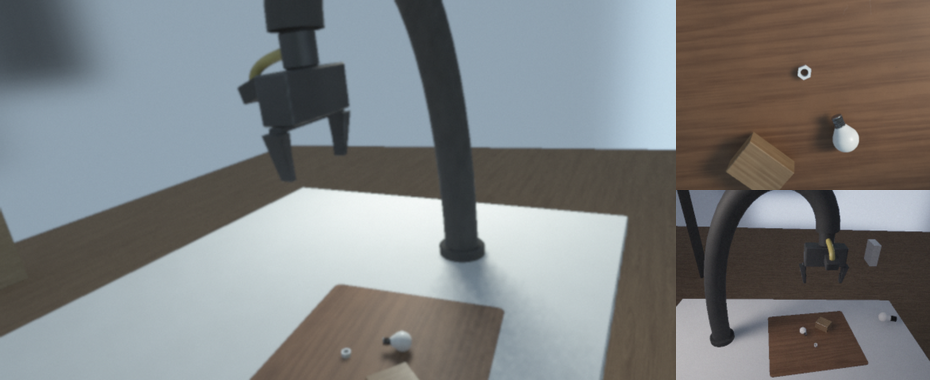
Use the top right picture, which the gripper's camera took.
The z-distance from the camera to the nut located at (807, 75) is 37.1 centimetres.
The z-distance from the camera to the block located at (760, 167) is 36.9 centimetres.
The z-distance from the camera to the bulb located at (844, 135) is 36.9 centimetres.
The z-distance from the camera to pixel (744, 94) is 38.2 centimetres.
The z-distance from the camera to pixel (815, 185) is 40.8 centimetres.
The z-distance from the camera to pixel (835, 128) is 37.6 centimetres.
